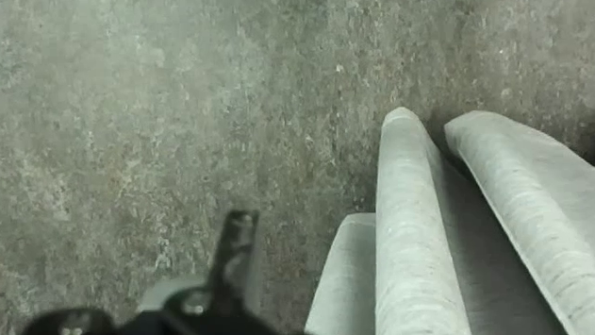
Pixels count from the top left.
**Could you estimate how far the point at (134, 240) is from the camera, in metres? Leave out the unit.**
1.50

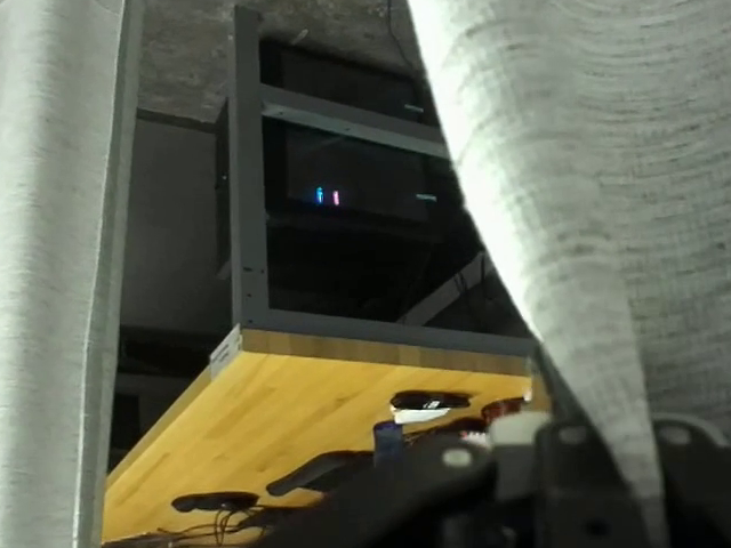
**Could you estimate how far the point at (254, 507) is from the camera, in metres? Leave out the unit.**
2.90

